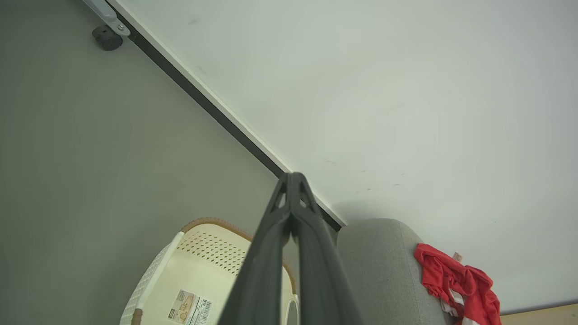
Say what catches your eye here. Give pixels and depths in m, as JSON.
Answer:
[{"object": "label", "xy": [192, 305], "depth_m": 0.456}]

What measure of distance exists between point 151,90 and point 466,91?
83.8cm

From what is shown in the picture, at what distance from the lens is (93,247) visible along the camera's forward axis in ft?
1.200

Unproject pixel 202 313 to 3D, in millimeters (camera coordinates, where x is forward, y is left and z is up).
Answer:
(463, 192, -304)

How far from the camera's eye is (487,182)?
2.309 feet

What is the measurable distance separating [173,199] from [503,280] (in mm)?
1512

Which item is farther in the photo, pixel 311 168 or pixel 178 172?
pixel 311 168

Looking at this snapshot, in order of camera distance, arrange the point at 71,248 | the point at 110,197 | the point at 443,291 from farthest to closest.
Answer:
1. the point at 443,291
2. the point at 110,197
3. the point at 71,248

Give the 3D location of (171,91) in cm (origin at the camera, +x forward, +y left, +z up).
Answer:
(63.0, 35.0, 24.3)

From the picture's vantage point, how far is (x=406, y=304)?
51.9 cm

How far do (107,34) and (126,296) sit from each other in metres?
0.584

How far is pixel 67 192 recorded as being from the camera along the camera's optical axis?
36.9 cm

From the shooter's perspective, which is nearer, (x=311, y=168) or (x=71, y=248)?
(x=71, y=248)

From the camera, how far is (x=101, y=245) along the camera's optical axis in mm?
376

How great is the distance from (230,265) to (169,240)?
150 mm

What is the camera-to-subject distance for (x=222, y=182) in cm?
64.5

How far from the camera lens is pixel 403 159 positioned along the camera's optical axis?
2.311ft

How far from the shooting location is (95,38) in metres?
0.481
